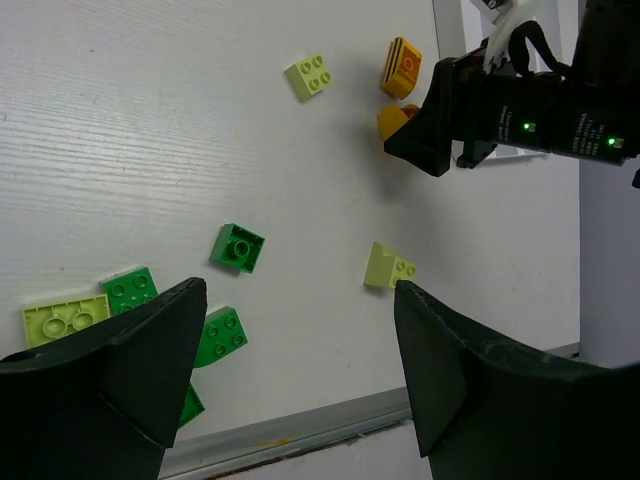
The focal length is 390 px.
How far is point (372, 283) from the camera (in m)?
0.412
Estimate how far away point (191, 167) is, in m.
0.317
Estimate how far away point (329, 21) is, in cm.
39.7
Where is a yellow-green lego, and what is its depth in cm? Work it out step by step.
Pixel: (387, 267)
Edge pixels: (368, 263), (414, 274)
Size in pixels = sqrt((414 - 368)^2 + (274 - 263)^2) = 47 px
Actual size ≈ 4.9 cm
Distance from the camera = focal length * actual size / size in pixels = 390 * 4.9 / 47 = 40.7 cm
